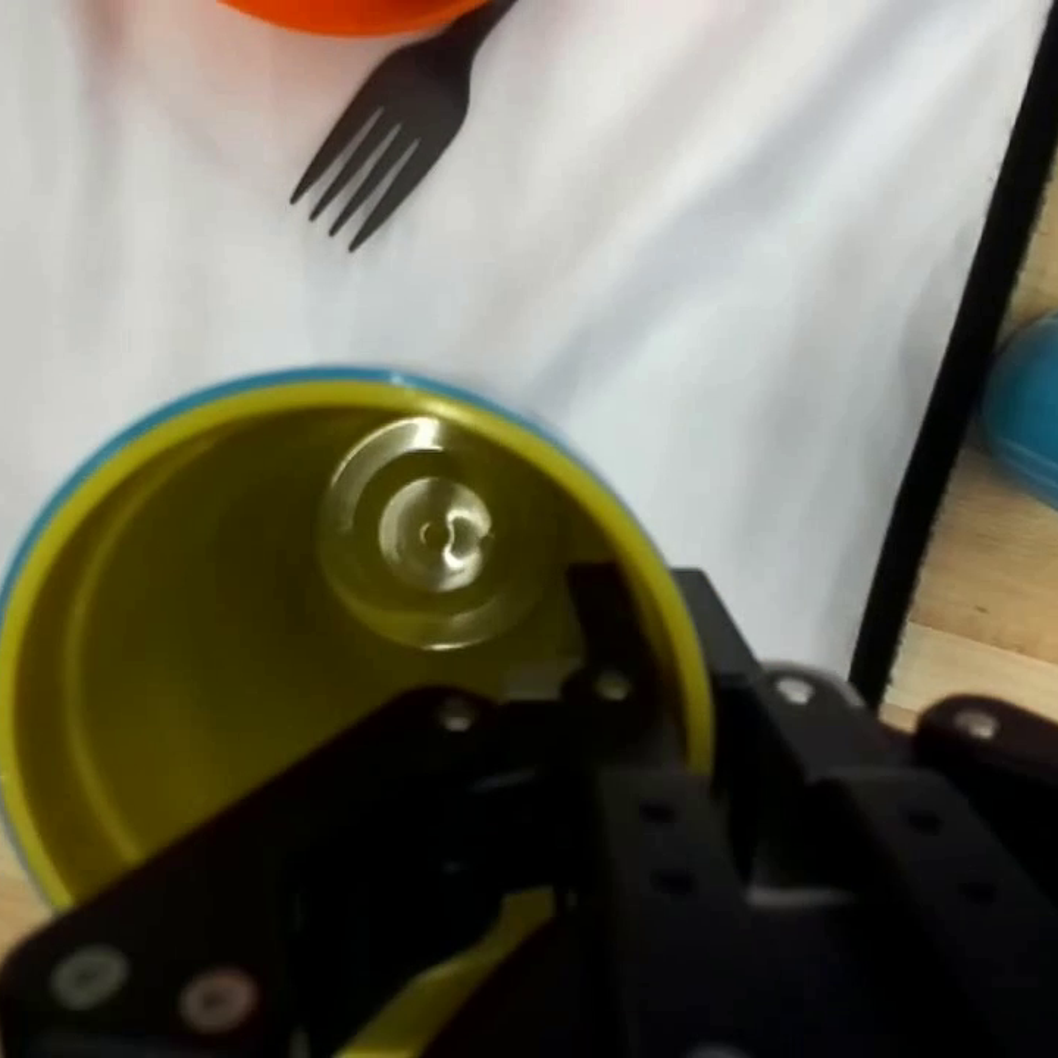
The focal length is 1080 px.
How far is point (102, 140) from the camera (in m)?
0.270
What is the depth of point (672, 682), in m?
0.135
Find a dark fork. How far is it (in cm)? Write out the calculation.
Pixel: (401, 119)
Endpoints: (369, 78), (451, 140)
Size in the image = √((451 - 369)² + (140 - 78)²) = 103 px
Physical size ≈ 2.5 cm
Depth = focal length × physical size / size in the image = 1080 × 2.5 / 103 = 26.2 cm
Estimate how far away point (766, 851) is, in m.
0.124
